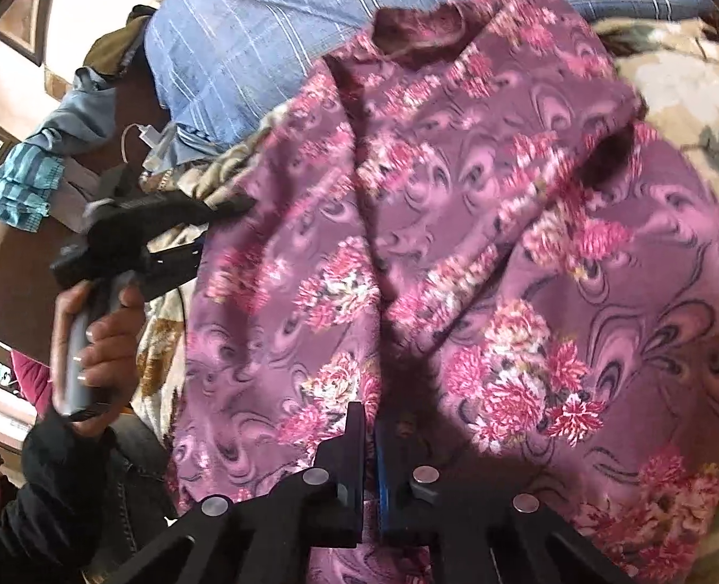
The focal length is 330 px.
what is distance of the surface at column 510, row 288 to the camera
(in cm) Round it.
11 cm.
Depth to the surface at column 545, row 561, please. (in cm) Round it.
4 cm.
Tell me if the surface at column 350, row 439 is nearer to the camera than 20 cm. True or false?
True.
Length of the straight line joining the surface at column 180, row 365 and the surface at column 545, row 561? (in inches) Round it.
15 in.
